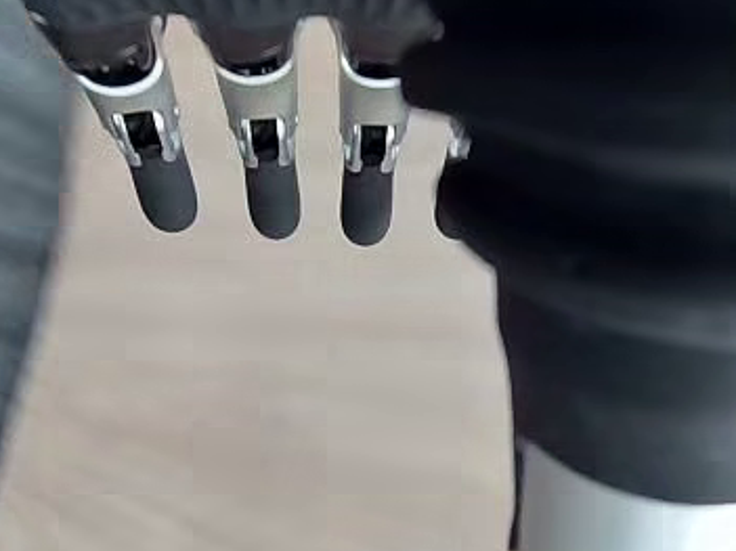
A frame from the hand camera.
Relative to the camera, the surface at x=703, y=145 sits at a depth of 6.3 centimeters.
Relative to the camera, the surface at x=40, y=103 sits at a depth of 73.6 centimeters.
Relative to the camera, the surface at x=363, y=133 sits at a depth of 16.9 centimeters.
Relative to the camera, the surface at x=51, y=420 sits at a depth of 66.1 centimeters.
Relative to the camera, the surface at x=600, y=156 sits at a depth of 7.0 centimeters.
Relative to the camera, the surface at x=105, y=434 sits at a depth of 62.2 centimeters.
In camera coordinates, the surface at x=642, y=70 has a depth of 6.3 centimeters.
